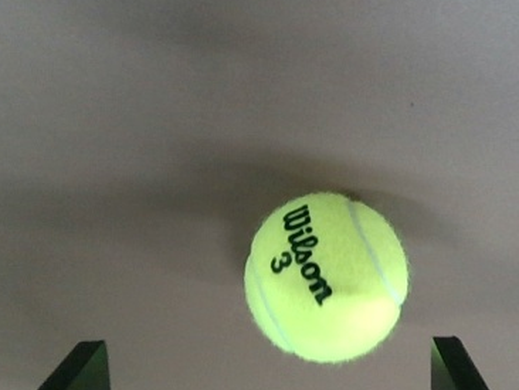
Input: Is the yellow-green tennis ball at 326,263's width bigger than 1 inch?
Output: Yes.
